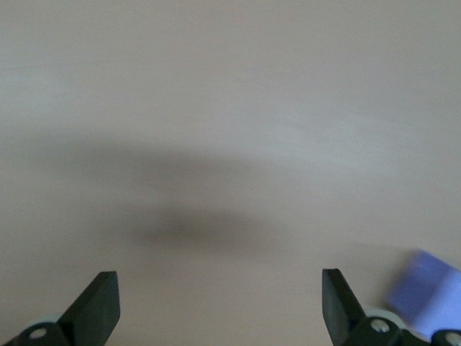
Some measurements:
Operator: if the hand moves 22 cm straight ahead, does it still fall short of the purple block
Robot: No.
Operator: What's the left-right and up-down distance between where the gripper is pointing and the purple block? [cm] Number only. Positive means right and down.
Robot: (+17.0, +7.7)
